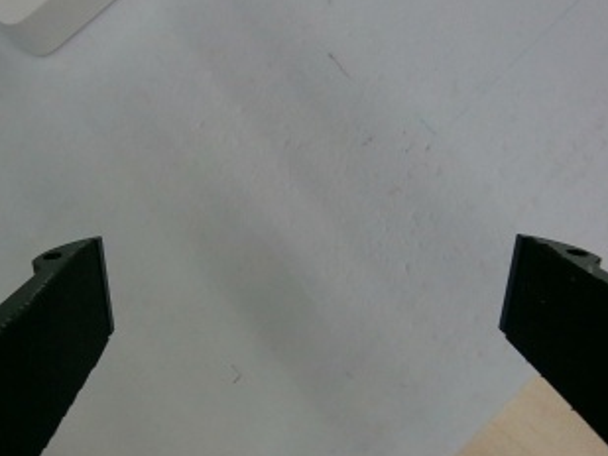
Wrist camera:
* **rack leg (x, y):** no rack leg in this image
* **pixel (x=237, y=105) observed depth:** 7.8 inches
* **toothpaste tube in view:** no
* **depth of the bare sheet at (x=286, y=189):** 8.0 inches
